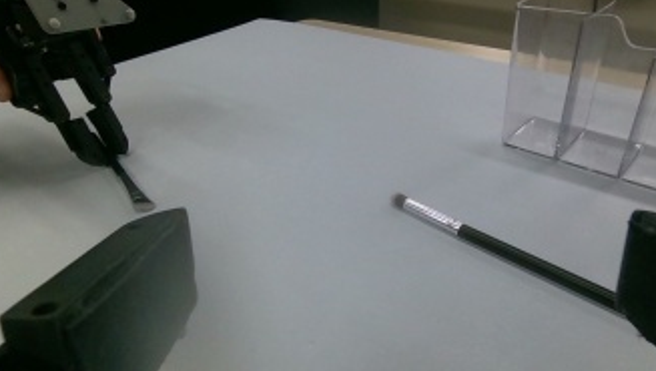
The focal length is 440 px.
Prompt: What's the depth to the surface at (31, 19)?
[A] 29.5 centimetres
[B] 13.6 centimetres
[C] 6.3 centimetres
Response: A

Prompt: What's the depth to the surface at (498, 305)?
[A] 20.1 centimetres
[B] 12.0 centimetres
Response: A

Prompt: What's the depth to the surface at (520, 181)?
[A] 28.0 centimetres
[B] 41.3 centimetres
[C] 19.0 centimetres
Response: A

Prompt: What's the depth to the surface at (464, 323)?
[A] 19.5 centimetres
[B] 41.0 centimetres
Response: A

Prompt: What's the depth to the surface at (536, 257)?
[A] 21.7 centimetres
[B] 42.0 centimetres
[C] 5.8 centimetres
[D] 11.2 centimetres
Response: A

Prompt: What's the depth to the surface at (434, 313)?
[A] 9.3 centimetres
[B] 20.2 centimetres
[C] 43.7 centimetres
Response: B

